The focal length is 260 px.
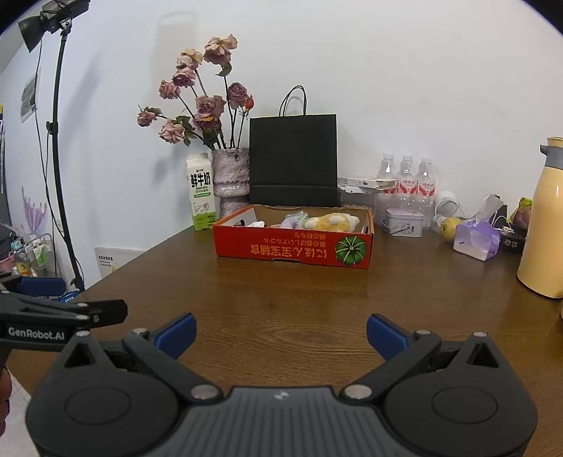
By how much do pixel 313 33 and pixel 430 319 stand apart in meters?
0.870

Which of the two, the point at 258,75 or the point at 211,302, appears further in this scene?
the point at 258,75

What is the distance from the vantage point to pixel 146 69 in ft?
2.541

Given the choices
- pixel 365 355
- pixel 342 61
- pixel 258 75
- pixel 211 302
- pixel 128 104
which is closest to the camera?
pixel 365 355

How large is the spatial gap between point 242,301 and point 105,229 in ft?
3.665

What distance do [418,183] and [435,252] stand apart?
257 mm

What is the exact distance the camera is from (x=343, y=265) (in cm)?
49.5

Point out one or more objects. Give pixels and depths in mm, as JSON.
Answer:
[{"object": "purple pack", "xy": [476, 241], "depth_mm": 502}, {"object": "tin", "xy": [402, 222], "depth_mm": 660}, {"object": "pear", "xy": [450, 229], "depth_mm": 589}]

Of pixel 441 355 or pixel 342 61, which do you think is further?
pixel 342 61

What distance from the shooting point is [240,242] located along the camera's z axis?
53.7cm

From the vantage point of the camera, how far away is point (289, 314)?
362 millimetres

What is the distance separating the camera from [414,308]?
35.4 cm

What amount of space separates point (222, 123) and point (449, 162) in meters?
0.772

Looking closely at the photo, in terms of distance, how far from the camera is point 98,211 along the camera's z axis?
3.539 feet

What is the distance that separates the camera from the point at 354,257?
48.3cm

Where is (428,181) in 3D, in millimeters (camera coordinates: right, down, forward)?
(440, -217, 684)

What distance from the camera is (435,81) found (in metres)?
0.589

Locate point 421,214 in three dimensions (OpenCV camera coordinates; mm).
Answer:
(391, -110, 658)
